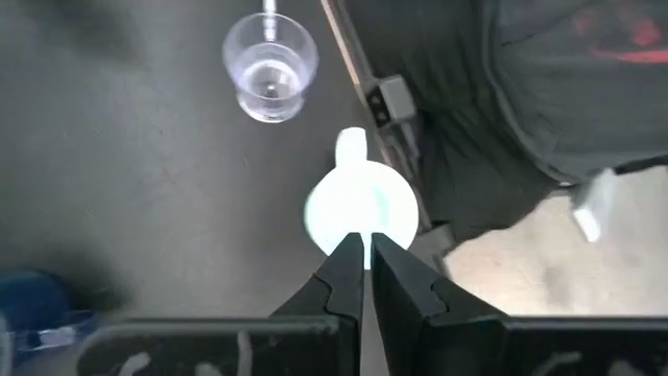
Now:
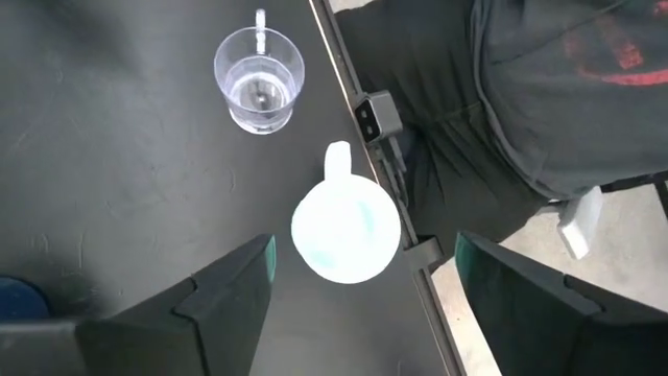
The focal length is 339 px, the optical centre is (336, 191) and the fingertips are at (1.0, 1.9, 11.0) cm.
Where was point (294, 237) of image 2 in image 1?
[307, 225]
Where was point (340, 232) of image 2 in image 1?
[356, 217]
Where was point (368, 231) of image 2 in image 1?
[384, 215]
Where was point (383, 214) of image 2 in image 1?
[399, 199]
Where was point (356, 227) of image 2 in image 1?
[372, 212]
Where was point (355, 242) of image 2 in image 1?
[372, 227]
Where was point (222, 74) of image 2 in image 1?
[233, 61]
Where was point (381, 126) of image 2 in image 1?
[393, 112]
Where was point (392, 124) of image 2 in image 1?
[405, 109]
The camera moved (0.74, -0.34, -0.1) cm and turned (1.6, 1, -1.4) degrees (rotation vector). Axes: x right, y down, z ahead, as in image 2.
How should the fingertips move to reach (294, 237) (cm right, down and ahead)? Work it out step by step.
Same point in image 1: (307, 225)
Lens distortion: small
With the camera's turn undone = (307, 225) rotated by (-1.6, -1, 1.4) degrees = (300, 234)
Disparity in x = 300 - 294 = 6 px, too small to triangulate
Estimated depth ≈ 30.8 cm
Right of the camera = (x - centre x) · depth / focal length = (294 - 336) · 30.8 / 339 = -3.8 cm
Down from the camera = (y - centre y) · depth / focal length = (237 - 191) · 30.8 / 339 = 4.2 cm
From the fingertips = (right, down, depth) - fingertips = (-3.8, 4.2, 30.8) - (1.0, 1.9, 11.0) = (-4.8, 2.3, 19.8) cm
Would closing now pinch that exact spot? no
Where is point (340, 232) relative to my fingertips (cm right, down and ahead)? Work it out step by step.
Same point in image 1: (356, 217)
Lens distortion: small
With the camera's turn undone = (356, 217) rotated by (-1.6, -1, 1.4) degrees = (349, 227)
Disparity in x = 349 - 340 = 9 px, too small to triangulate
Estimated depth ≈ 27.9 cm
Right of the camera = (x - centre x) · depth / focal length = (340 - 336) · 27.9 / 339 = 0.3 cm
Down from the camera = (y - centre y) · depth / focal length = (232 - 191) · 27.9 / 339 = 3.4 cm
From the fingertips = (right, down, depth) - fingertips = (0.3, 3.4, 27.9) - (1.0, 1.9, 11.0) = (-0.7, 1.5, 16.9) cm
Would closing now pinch that exact spot? no
